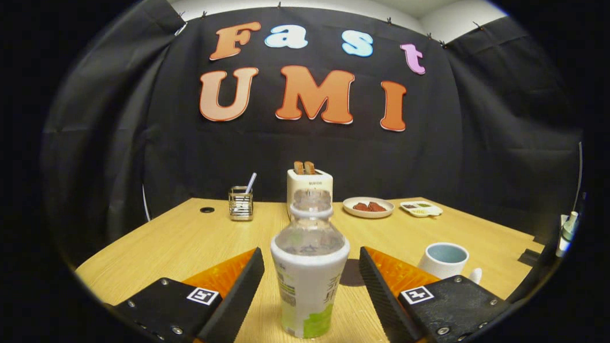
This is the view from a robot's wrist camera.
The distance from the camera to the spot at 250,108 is 73 centimeters.
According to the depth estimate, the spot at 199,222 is 45 centimeters from the camera.
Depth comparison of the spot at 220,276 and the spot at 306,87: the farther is the spot at 306,87.
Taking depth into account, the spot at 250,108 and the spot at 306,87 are 26 centimeters apart.
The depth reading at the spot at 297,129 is 75 centimeters.
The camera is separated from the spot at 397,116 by 80 centimeters.
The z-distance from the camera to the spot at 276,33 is 71 centimeters.
